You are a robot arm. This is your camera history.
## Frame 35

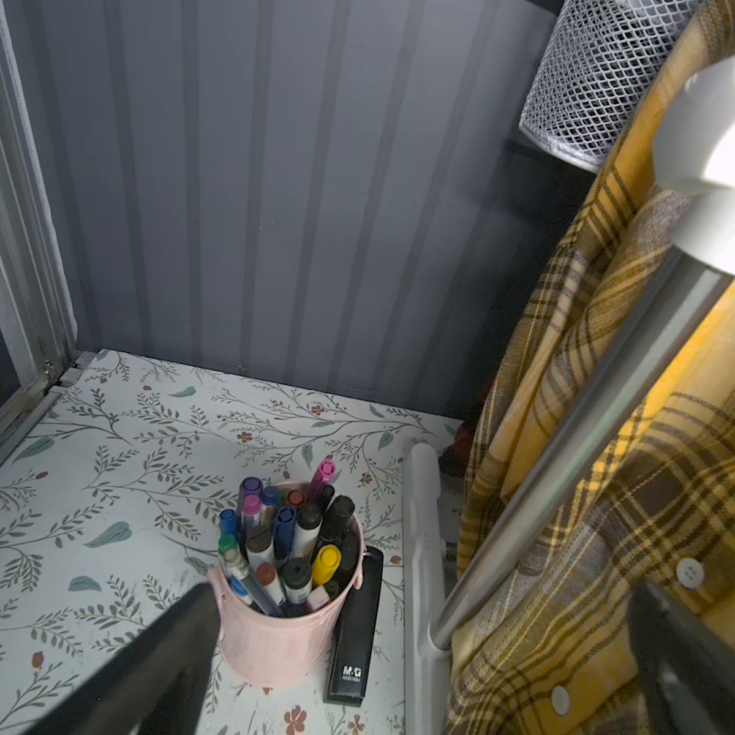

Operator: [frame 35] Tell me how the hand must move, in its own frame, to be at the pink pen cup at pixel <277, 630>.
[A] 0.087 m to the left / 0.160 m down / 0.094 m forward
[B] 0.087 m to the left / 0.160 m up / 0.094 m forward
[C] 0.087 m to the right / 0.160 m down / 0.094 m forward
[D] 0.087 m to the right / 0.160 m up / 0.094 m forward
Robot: [A]
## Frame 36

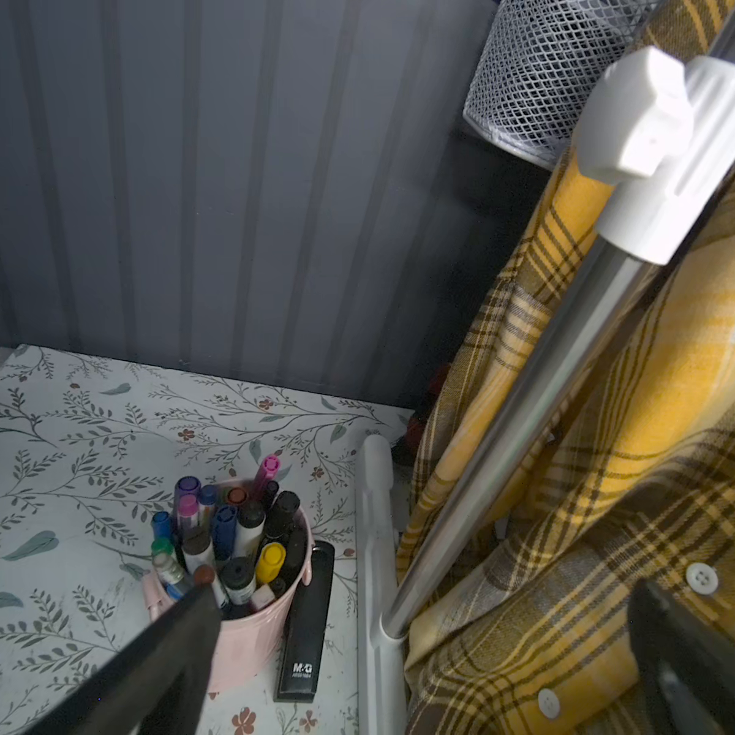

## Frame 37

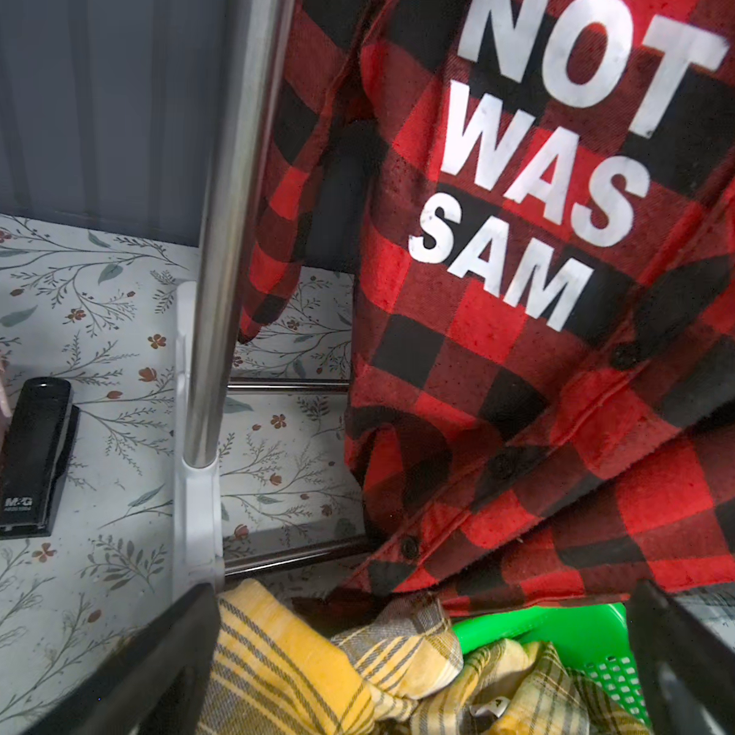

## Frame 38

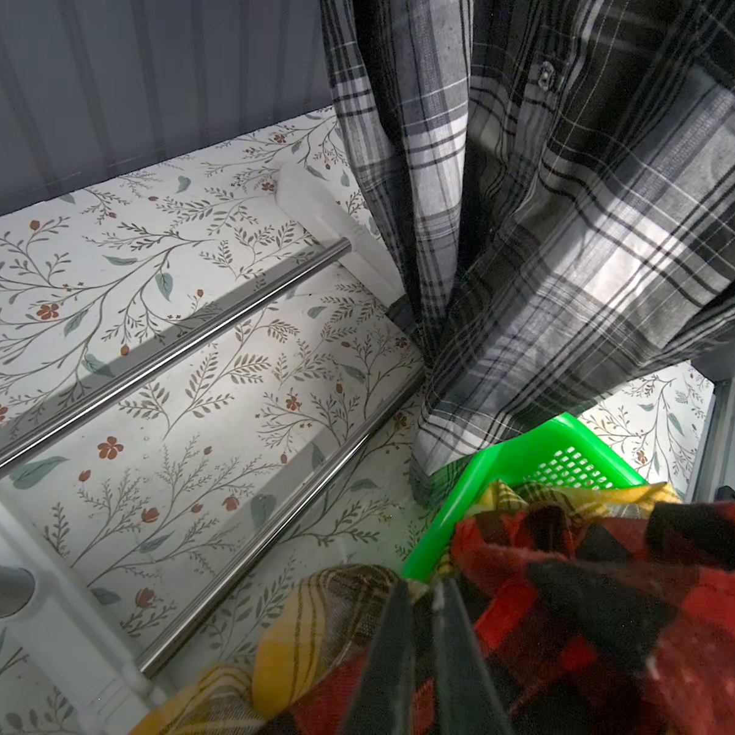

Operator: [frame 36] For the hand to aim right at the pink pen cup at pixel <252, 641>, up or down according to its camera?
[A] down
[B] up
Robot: [A]
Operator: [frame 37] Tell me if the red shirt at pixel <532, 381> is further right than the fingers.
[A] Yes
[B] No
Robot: [A]
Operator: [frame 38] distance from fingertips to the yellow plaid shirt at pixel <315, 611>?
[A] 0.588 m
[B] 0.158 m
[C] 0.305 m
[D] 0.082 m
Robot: [B]
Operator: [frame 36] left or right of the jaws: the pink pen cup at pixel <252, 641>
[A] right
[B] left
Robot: [B]
